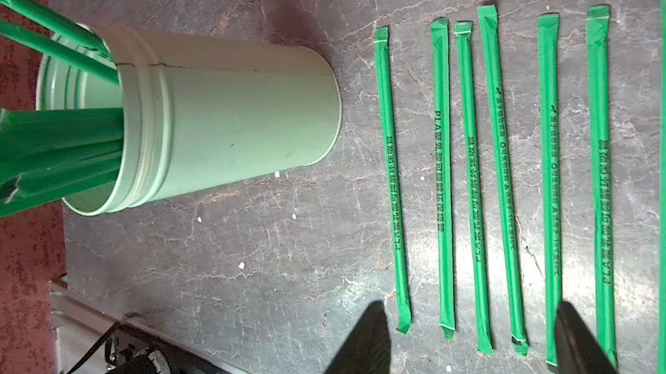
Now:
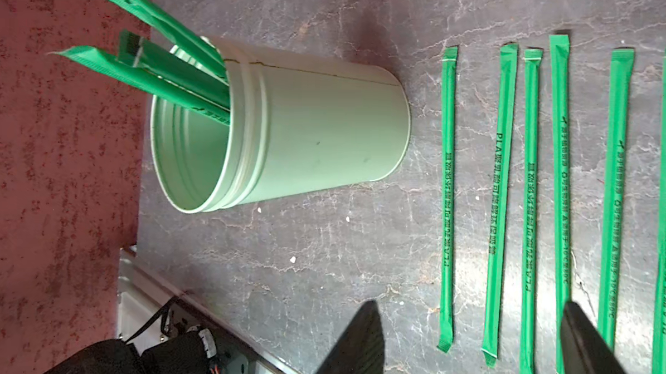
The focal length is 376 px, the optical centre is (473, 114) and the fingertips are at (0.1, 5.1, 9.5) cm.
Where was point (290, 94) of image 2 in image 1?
[197, 96]
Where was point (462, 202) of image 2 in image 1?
[408, 184]
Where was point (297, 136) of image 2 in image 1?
[207, 137]
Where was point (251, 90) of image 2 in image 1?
[150, 98]
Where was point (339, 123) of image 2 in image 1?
[263, 119]
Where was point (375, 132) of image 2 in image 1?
[300, 123]
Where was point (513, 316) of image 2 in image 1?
[467, 288]
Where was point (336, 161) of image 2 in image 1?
[255, 158]
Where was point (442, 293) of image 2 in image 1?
[397, 276]
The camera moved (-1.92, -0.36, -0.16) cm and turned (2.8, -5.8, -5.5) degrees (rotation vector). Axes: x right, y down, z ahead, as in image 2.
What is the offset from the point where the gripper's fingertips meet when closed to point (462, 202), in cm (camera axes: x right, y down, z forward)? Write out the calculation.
In image 1: (408, 184)
Lens distortion: small
Corrected for the turn = (408, 184) rotated by (-2.8, 5.8, 5.5) degrees = (439, 197)
Disparity in x = 439 − 462 = -23 px
Pixels from centre = 439 − 473 = -34 px
Depth = (focal length × move right − pixels from centre × move ahead) ÷ disparity = (376 × (-1.92) − (-34) × (-0.16)) ÷ (-23) = (-721.92 − 5.44) ÷ (-23) = -727.36 ÷ (-23) = 31.6 cm
Right of the camera ≈ -0.9 cm
Down from the camera ≈ 6.9 cm
Offset = (right, down, depth) − fingertips = (-0.9, 6.9, 31.6) − (0.1, 5.1, 9.5) = (-1.0, 1.8, 22.1) cm
Would closing now pinch that exact spot? no
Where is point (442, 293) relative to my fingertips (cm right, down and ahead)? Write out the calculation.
In image 1: (397, 276)
Lens distortion: small
Corrected for the turn = (397, 276) rotated by (-2.8, 5.8, 5.5) degrees = (419, 289)
Disparity in x = 419 − 442 = -23 px
Pixels from centre = 419 − 473 = -54 px
Depth = (focal length × move right − pixels from centre × move ahead) ÷ disparity = (376 × (-1.92) − (-54) × (-0.16)) ÷ (-23) = (-721.92 − 8.64) ÷ (-23) = -730.56 ÷ (-23) = 31.8 cm
Right of the camera ≈ -2.7 cm
Down from the camera ≈ 14.2 cm
Offset = (right, down, depth) − fingertips = (-2.7, 14.2, 31.8) − (0.1, 5.1, 9.5) = (-2.8, 9.1, 22.3) cm
Would closing now pinch that exact spot? no
